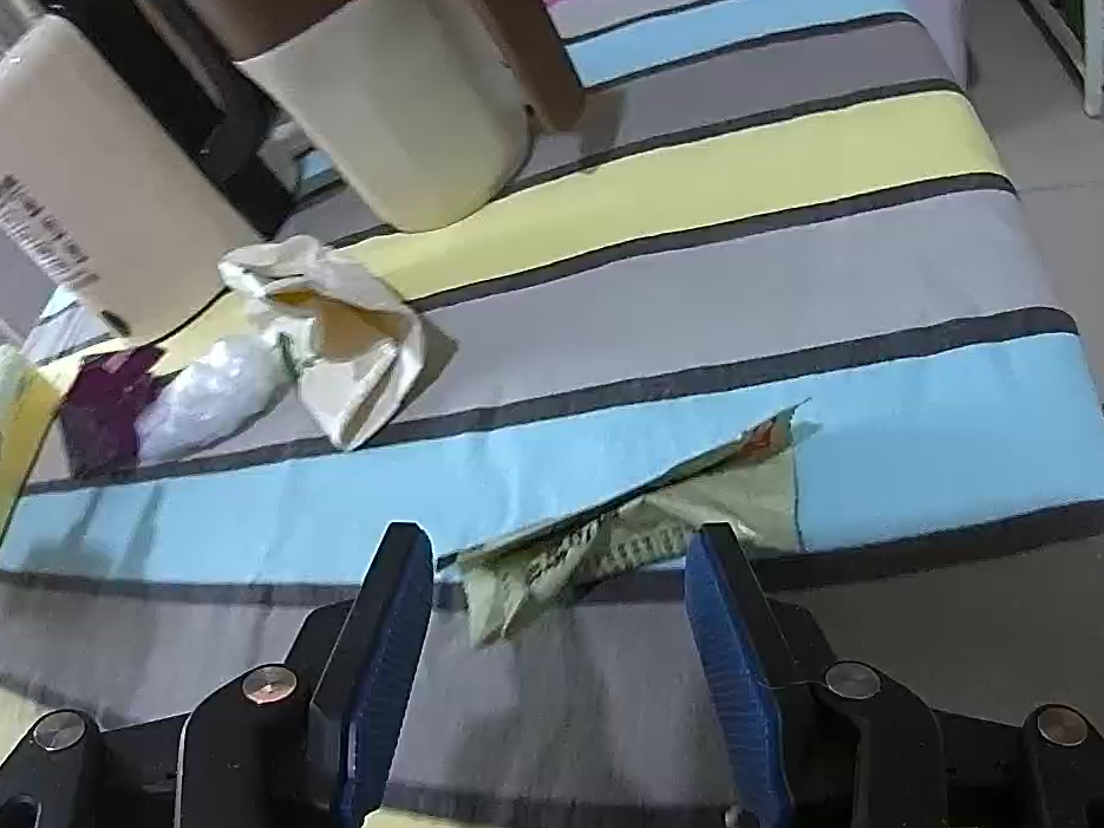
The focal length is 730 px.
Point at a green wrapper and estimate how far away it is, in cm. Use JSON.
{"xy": [642, 528], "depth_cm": 14.7}
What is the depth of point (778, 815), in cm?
6.5
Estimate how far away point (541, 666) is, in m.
0.151
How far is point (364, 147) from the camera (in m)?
0.241
